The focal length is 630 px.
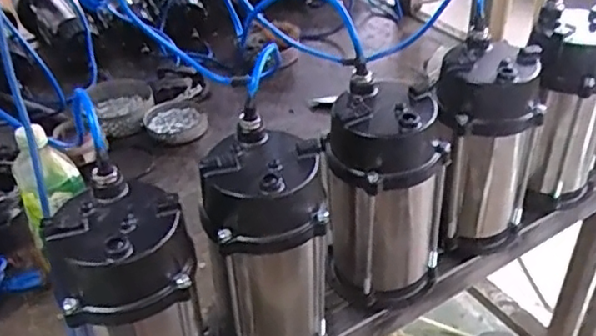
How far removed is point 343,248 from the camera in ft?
2.537

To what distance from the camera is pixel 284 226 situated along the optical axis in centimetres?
58.4

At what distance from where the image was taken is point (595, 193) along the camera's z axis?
0.895m

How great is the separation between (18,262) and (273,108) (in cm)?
49.2

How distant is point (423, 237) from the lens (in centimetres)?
72.4

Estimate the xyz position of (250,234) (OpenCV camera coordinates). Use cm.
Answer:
(-4.4, 6.2, 58.6)

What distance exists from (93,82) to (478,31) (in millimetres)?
725

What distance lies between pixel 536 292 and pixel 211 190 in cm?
127.5

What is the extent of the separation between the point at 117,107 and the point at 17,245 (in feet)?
1.204

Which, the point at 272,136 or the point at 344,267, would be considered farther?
the point at 344,267

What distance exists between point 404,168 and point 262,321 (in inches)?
10.13

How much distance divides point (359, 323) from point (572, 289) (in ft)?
2.266

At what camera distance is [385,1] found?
1.413 metres

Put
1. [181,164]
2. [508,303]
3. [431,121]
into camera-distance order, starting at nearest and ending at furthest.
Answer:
[431,121]
[181,164]
[508,303]

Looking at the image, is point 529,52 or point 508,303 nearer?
point 529,52

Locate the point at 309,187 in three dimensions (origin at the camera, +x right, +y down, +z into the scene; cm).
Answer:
(1.1, 1.8, 58.1)

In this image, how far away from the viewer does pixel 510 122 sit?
708 millimetres

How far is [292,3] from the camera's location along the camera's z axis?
140.9cm

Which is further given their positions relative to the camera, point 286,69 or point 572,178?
point 286,69

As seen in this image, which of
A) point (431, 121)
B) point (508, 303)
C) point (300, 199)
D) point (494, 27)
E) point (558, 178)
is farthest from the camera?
point (508, 303)

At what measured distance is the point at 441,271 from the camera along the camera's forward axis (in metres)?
0.810

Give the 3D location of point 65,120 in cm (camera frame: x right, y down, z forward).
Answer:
(-37.4, -7.6, 102.9)

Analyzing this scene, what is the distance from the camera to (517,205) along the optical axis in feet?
2.639
